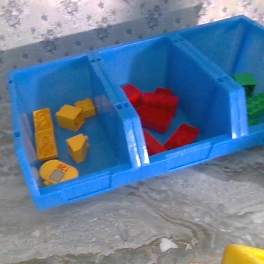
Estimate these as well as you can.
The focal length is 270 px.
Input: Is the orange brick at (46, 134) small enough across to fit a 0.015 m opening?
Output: No
